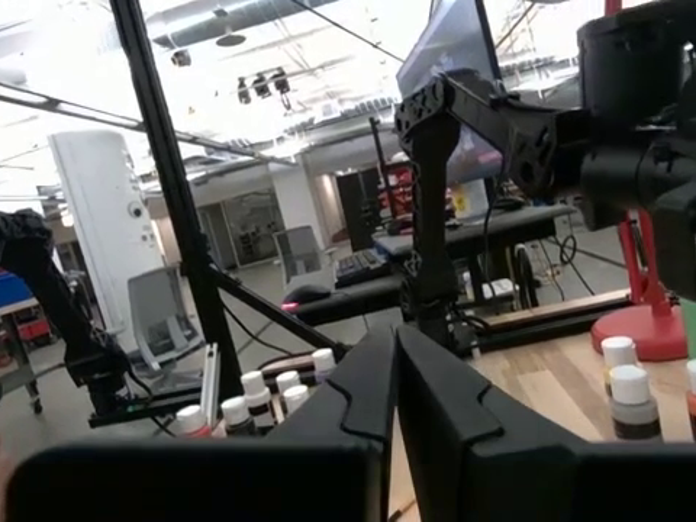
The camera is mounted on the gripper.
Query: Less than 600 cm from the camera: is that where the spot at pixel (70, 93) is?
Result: Yes.
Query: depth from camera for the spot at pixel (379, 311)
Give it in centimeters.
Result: ~119 cm.
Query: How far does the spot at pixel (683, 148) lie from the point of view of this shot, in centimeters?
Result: ~27 cm.
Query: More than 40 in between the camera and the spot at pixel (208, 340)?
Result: No.
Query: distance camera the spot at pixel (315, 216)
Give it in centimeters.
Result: ~539 cm.
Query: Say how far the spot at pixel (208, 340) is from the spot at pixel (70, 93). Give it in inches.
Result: ~179 in.
